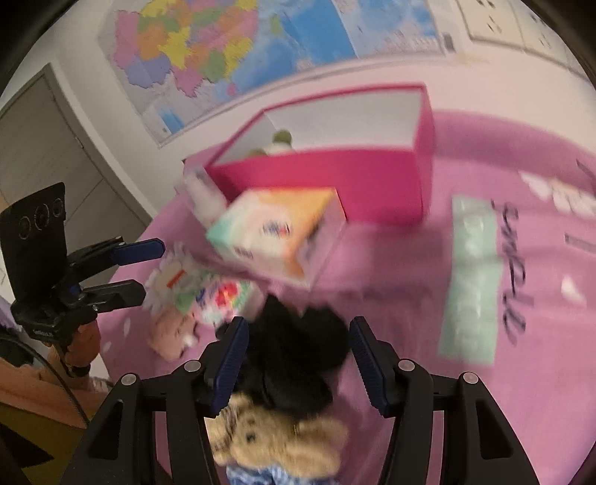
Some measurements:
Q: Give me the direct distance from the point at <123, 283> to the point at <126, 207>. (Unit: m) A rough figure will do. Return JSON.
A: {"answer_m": 1.49}
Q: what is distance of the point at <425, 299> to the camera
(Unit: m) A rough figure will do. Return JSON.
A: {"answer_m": 0.16}
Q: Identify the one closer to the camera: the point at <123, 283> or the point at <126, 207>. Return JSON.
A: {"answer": "point at <123, 283>"}
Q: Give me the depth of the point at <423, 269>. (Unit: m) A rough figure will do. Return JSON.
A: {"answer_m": 0.17}
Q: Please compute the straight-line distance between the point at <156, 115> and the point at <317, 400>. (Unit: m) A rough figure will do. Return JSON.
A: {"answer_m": 0.84}
